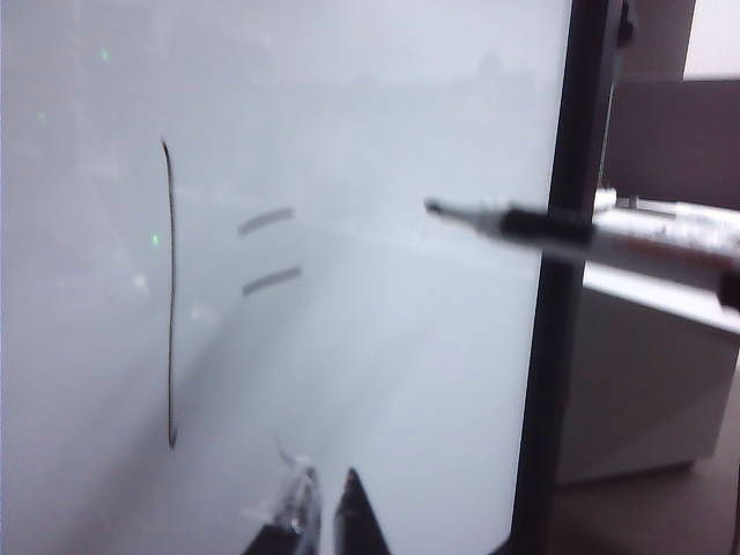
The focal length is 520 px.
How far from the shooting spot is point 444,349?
33.6 cm

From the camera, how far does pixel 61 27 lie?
0.164 meters

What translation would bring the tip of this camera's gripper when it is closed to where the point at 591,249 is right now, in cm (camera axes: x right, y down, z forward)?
(7.3, -4.7, 6.4)

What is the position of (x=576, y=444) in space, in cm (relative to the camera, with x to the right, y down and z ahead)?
(52.8, 44.5, 141.7)

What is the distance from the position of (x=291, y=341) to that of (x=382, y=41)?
0.484ft

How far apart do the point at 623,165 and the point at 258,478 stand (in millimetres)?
1509

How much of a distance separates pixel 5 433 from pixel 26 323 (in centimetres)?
4.0

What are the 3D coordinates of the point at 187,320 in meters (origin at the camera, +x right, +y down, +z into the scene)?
(-0.078, 0.017, 0.214)

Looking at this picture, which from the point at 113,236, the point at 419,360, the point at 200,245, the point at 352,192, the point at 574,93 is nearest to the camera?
the point at 113,236

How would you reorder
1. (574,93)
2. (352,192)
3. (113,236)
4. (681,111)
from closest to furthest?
(113,236), (352,192), (574,93), (681,111)

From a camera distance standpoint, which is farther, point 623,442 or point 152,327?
point 623,442

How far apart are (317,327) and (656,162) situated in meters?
1.474

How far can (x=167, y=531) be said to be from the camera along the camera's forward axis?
0.765ft

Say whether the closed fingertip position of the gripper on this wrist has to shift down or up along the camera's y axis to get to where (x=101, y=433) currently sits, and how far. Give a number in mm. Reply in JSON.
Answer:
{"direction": "down", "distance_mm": 21}

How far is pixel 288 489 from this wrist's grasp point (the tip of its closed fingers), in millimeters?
199

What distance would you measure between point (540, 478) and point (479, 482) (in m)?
0.072

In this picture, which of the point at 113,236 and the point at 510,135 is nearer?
the point at 113,236

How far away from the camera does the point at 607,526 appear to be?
4.386 ft

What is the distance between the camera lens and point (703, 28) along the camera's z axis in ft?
7.020

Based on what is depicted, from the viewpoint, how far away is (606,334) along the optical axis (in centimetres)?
130.9

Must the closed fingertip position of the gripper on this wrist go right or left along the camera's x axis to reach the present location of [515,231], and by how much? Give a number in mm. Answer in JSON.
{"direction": "right", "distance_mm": 53}

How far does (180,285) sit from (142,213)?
0.105 ft

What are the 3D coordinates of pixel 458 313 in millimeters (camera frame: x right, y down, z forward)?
(50, 23, 336)

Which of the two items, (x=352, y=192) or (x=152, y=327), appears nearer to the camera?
(x=152, y=327)

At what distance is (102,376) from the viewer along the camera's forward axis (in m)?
0.197

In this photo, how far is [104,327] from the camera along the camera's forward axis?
0.635 ft

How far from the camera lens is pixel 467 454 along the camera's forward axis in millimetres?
389
